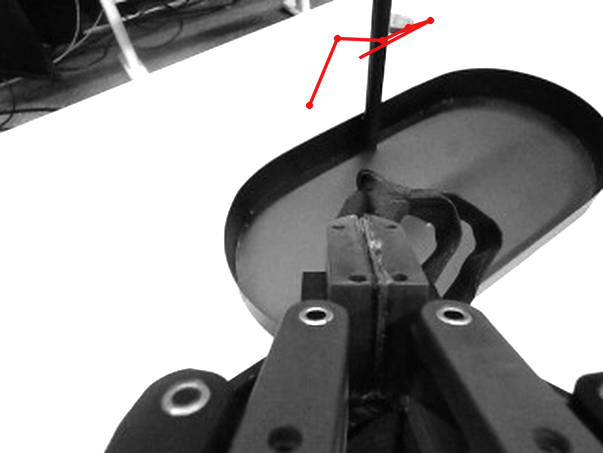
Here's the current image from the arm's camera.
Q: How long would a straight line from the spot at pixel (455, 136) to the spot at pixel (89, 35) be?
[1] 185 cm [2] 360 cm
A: [1]
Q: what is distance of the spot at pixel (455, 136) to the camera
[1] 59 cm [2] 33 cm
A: [2]
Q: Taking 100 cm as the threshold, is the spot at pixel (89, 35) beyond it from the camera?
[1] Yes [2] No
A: [1]
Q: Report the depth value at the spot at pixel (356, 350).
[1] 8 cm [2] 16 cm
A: [1]
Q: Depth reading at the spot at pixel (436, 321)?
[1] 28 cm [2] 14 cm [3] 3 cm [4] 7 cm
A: [4]
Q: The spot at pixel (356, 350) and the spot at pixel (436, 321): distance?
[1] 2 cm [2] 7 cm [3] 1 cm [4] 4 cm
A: [1]
